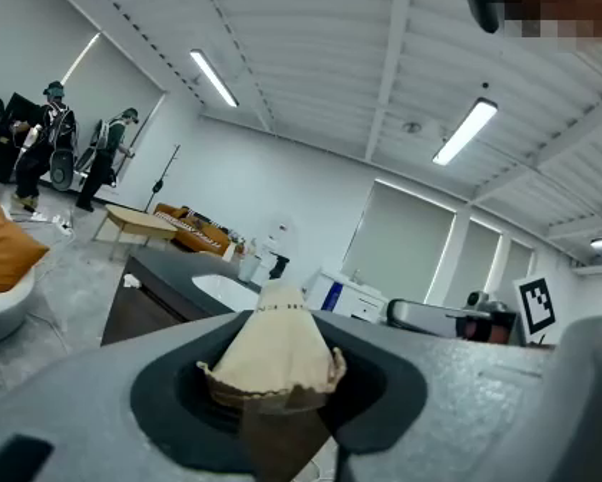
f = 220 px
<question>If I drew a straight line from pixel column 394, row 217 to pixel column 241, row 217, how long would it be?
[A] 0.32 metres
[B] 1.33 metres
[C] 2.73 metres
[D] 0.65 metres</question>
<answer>[C]</answer>
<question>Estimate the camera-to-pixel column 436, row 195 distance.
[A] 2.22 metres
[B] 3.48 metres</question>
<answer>[B]</answer>
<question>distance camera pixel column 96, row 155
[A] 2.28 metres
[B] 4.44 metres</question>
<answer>[A]</answer>
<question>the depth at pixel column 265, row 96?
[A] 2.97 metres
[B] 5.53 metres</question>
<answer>[A]</answer>
